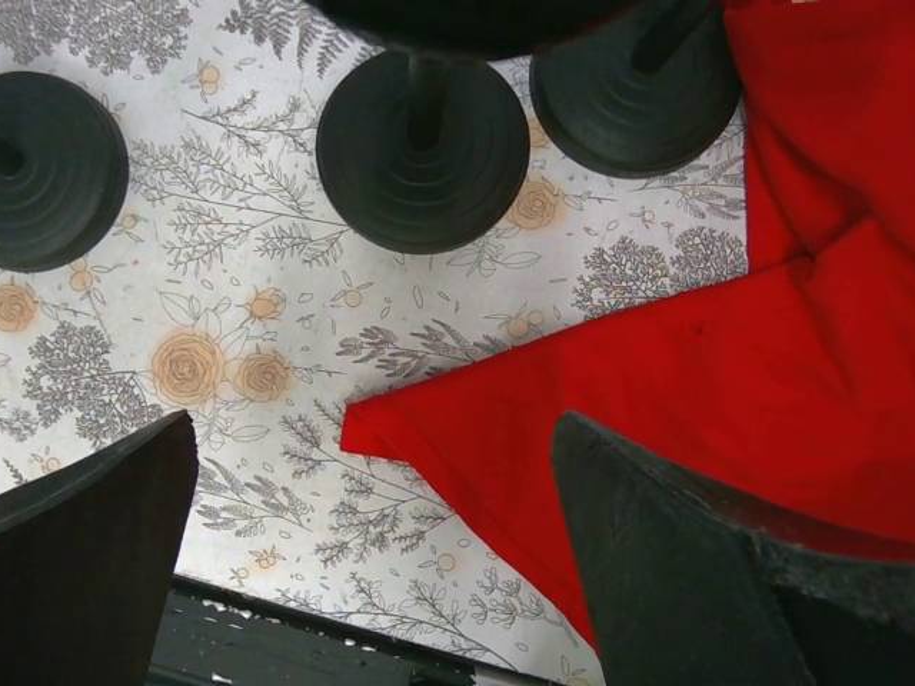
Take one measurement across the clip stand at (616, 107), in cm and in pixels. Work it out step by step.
True span ≈ 9.8 cm
Opposite edges: (552, 139), (728, 52)
Span in pixels = √((728 − 552)² + (139 − 52)²) = 196 px
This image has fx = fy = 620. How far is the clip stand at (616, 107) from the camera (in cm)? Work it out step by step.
Distance = focal length × true span ÷ span in pixels = 620 × 9.8 ÷ 196 = 31.0 cm
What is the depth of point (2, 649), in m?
0.073
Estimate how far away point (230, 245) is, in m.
0.339
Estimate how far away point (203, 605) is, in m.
0.329
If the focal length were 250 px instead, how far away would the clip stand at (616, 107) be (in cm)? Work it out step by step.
Distance = focal length × true span ÷ span in pixels = 250 × 9.8 ÷ 196 = 12.5 cm
